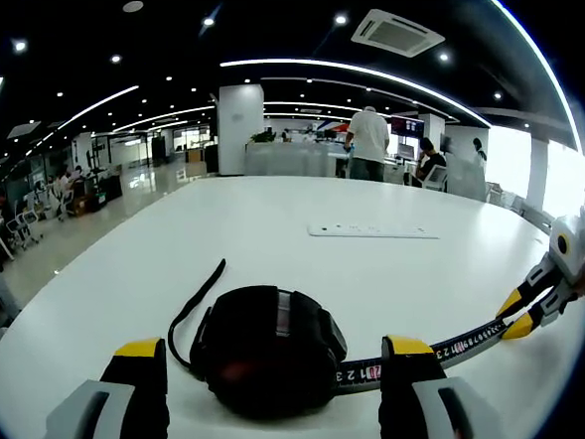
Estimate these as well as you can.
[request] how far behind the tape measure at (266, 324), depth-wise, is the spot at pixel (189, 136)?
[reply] About 5.02 m.
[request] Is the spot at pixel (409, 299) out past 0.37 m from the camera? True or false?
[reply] False.
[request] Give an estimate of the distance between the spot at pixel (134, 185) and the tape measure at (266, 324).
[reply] About 5.56 m.
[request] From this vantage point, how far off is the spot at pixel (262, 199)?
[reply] About 0.56 m.
